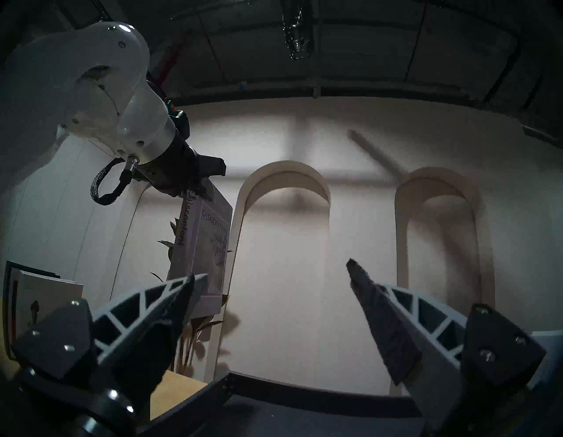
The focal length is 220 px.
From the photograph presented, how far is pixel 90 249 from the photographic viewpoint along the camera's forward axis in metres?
1.96

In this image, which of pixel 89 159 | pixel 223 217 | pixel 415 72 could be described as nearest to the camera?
pixel 223 217

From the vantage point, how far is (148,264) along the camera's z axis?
1997mm

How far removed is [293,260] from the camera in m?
1.79

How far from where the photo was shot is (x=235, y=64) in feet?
11.79

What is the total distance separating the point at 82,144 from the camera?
1.87 metres

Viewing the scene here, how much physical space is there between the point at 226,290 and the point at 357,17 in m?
4.03

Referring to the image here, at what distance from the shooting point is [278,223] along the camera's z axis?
1926 mm

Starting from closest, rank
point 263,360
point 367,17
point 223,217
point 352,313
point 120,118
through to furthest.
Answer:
point 120,118 → point 223,217 → point 352,313 → point 263,360 → point 367,17

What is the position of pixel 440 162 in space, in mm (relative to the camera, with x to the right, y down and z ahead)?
(1377, -490, 1659)

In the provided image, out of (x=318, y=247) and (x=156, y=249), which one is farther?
(x=156, y=249)

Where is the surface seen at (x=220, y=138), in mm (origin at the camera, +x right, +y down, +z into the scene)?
(-590, -821, 2133)

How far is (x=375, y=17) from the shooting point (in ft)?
8.37

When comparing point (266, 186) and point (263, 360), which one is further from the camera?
point (266, 186)

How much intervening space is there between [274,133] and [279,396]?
202.0cm

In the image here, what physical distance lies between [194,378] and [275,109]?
248.9cm

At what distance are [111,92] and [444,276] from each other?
2080 mm

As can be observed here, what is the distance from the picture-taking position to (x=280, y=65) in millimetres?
3495

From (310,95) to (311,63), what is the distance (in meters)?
1.84

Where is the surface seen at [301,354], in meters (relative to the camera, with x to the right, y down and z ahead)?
(0.169, 1.010, 1.535)

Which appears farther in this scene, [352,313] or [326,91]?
[326,91]

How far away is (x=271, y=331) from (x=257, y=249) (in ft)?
2.20

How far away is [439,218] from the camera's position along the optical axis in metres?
1.69
